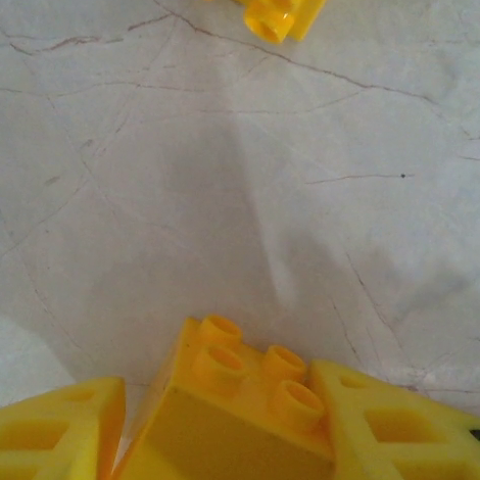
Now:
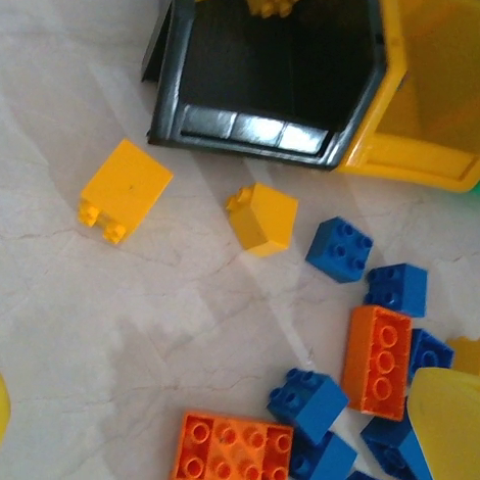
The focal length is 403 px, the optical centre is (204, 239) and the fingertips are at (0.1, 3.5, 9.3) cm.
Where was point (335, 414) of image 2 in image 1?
out of view
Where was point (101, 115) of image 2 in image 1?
out of view
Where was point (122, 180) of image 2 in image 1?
out of view
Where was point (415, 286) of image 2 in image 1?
out of view
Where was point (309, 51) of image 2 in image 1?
out of view
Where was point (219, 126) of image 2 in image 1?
out of view
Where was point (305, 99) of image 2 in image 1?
out of view
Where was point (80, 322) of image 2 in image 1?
[199, 238]
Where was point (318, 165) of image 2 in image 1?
out of view
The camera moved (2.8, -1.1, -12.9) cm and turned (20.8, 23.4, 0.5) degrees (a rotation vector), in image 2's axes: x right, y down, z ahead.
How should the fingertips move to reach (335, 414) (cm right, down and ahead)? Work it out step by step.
Match in image 1: out of view, so can't triangulate
Estimated depth ≈ 21.6 cm
Right of the camera = (x - centre x) · depth / focal length = (335 - 204) · 21.6 / 403 = 7.0 cm
Down from the camera = (y - centre y) · depth / focal length = (414 - 239) · 21.6 / 403 = 9.4 cm
From the fingertips = (right, down, depth) - fingertips = (7.0, 9.4, 21.6) - (0.1, 3.5, 9.3) = (6.9, 5.9, 12.3) cm
Would closing now pinch that exact spot? no
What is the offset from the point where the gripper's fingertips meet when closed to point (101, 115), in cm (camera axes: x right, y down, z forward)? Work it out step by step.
Match in image 1: out of view, so can't triangulate
Estimated depth ≈ 23.5 cm
Right of the camera = (x - centre x) · depth / focal length = (101 - 204) · 23.5 / 403 = -6.0 cm
Down from the camera = (y - centre y) · depth / focal length = (115 - 239) · 23.5 / 403 = -7.2 cm
From the fingertips = (right, down, depth) - fingertips = (-6.0, -7.2, 23.5) - (0.1, 3.5, 9.3) = (-6.1, -10.7, 14.2) cm
Would closing now pinch that exact spot? no
